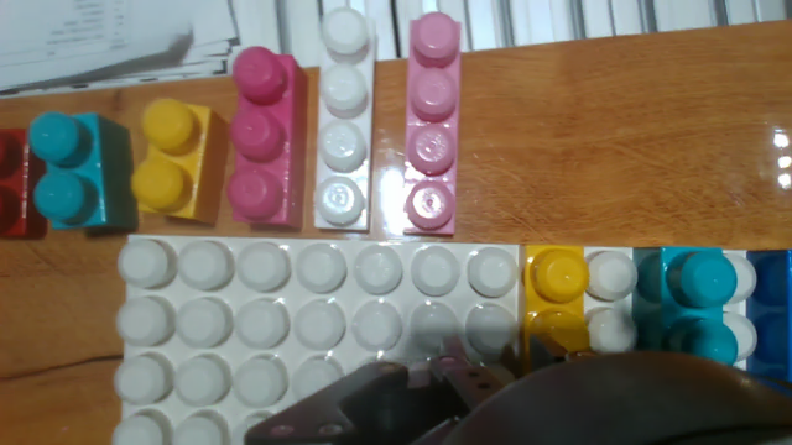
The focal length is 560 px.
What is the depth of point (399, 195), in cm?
34.4
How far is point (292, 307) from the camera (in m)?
0.317
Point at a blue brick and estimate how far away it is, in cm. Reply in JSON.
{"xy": [83, 198], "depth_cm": 29.4}
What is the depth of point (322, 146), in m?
0.308
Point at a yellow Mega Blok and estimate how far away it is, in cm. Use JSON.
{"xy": [177, 178], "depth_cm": 29.5}
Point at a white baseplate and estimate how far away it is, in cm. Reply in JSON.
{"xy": [276, 292], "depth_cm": 31.8}
